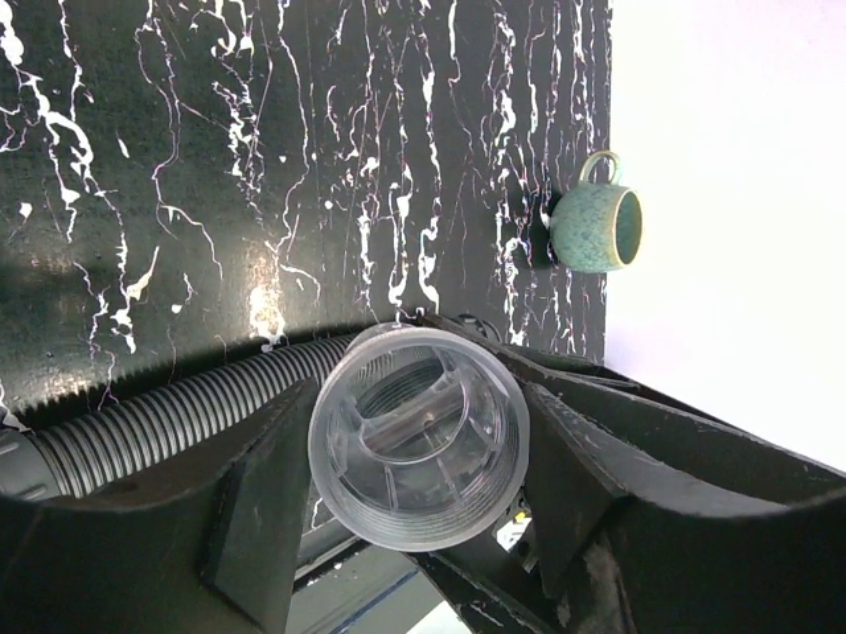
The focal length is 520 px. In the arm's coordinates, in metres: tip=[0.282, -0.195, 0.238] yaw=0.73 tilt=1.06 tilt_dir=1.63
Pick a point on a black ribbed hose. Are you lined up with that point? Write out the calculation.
Black ribbed hose: pixel (98, 448)
Where the gripper would land, going straight down: (392, 382)
Offset right in the picture ≈ -0.032 m
Offset up in the picture ≈ -0.058 m
Picture right, in the arm's axes = (cos(yaw), sin(yaw)) = (cos(0.73), sin(0.73)) = (0.745, 0.667)
Picture up, in the arm's axes = (-sin(yaw), cos(yaw)) = (-0.667, 0.745)
Move = offset right * picture right + offset up * picture up = -0.032 * (0.745, 0.667) + (-0.058) * (-0.667, 0.745) = (0.015, -0.065) m
Target = tip + move = (0.282, -0.195) + (0.015, -0.065) = (0.297, -0.260) m
Distance to move = sqrt(0.015^2 + (-0.065)^2) = 0.067 m
Lined up (within 0.02 m)? 0.067 >= 0.02, so no
